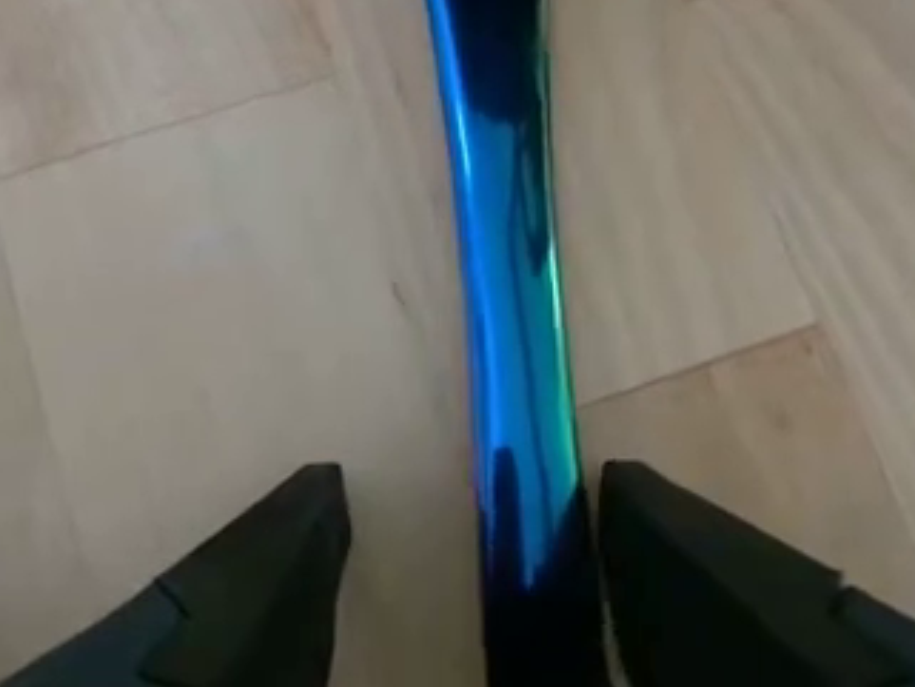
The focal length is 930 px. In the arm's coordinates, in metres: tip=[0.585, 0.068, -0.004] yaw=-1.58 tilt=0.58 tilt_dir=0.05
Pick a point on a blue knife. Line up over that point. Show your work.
Blue knife: at (494, 255)
Spot straight below the gripper: (486, 508)
Gap right in the picture ~ 0.001 m
Gap up in the picture ~ 0.027 m
Picture right, in the arm's axes = (cos(yaw), sin(yaw)) = (cos(-1.58), sin(-1.58)) = (-0.009, -1.000)
Picture up, in the arm's axes = (-sin(yaw), cos(yaw)) = (1.000, -0.009)
Move = gap right * picture right + gap up * picture up = 0.001 * (-0.009, -1.000) + 0.027 * (1.000, -0.009) = (0.027, -0.001) m
New position = tip + move = (0.585, 0.068) + (0.027, -0.001) = (0.612, 0.067) m
Distance to move = sqrt(0.027**2 + (-0.001)**2) = 0.027 m
Lined up already (within 0.02 m)? 0.027 >= 0.02, so no
